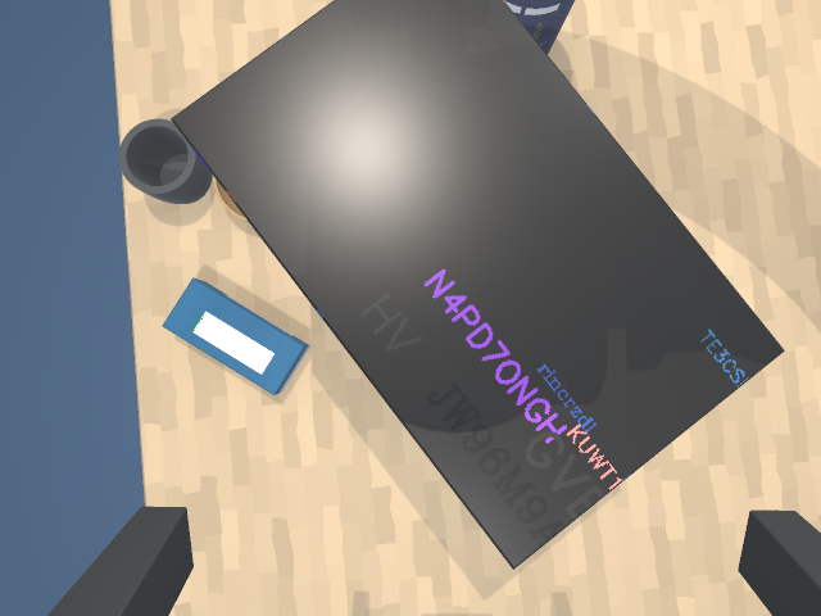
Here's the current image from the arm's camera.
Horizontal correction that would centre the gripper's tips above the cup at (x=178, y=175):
9.1 in
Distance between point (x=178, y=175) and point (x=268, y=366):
6.2 in
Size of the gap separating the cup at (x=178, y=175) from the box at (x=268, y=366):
2.1 in
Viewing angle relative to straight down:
4 degrees
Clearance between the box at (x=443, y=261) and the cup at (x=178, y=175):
3.3 in
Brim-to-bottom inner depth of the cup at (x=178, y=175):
1.7 in
